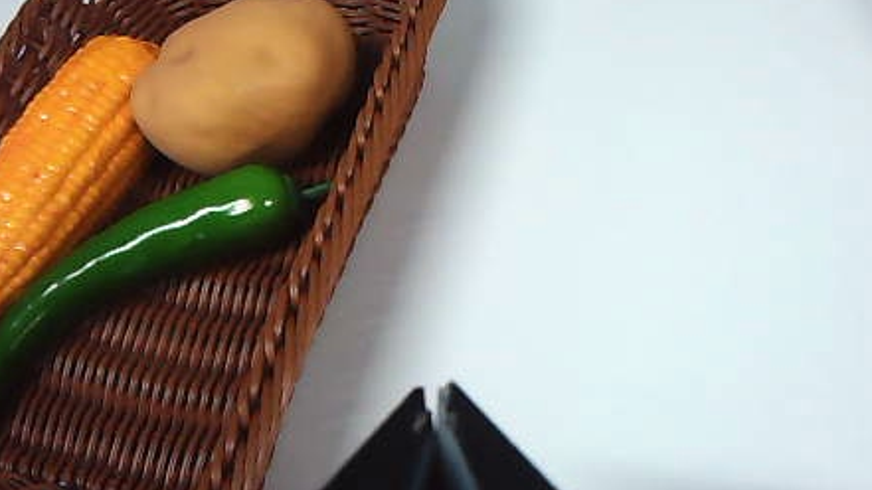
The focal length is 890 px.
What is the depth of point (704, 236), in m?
0.33
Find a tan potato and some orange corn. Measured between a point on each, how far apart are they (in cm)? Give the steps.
Tan potato: at (248, 81), depth ≈ 32.9 cm
Orange corn: at (72, 157), depth ≈ 34.5 cm
Gap in the image plane ≈ 7.6 cm
Depth gap = 34.5 - 32.9 = 1.6 cm
Distance = sqrt(gap in the image plane^2 + depth gap^2) = sqrt(7.6^2 + 1.6^2) = 7.8 cm
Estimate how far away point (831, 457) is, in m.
0.28
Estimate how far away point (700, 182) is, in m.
0.34
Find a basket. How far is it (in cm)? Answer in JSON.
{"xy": [129, 459], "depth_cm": 31.4}
